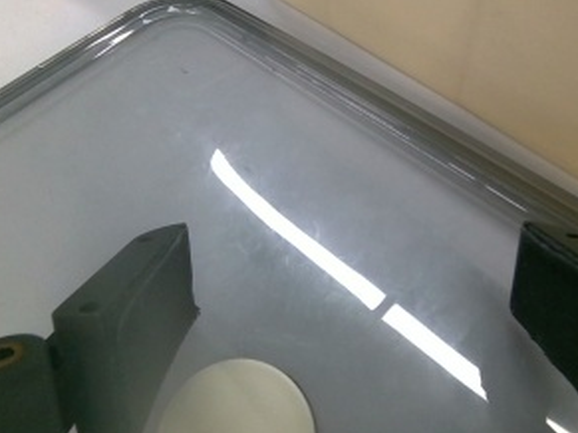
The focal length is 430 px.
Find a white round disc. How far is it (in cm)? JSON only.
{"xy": [237, 416], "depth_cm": 9.8}
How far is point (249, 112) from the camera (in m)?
0.15
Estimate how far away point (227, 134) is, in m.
0.14
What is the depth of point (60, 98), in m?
0.16
